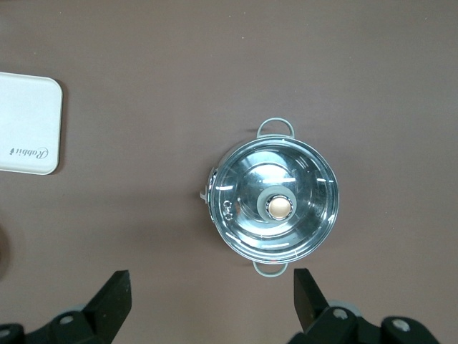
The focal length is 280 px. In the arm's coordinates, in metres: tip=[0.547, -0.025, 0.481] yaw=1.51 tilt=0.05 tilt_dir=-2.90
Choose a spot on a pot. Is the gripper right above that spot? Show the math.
Pot: at (270, 193)
Where the gripper would land: (226, 189)
Gap right in the picture ≈ 0.078 m
Gap up in the picture ≈ 0.003 m
Picture right, in the arm's axes = (cos(yaw), sin(yaw)) = (cos(1.51), sin(1.51)) = (0.061, 0.998)
Picture up, in the arm's axes = (-sin(yaw), cos(yaw)) = (-0.998, 0.061)
Move = gap right × picture right + gap up × picture up = 0.078 × (0.061, 0.998) + 0.003 × (-0.998, 0.061) = (0.002, 0.078) m
New position = tip + move = (0.547, -0.025) + (0.002, 0.078) = (0.549, 0.053) m
Length of the move = √(0.002² + 0.078²) = 0.078 m
Lined up (within 0.02 m)? 0.078 ≥ 0.02, so no
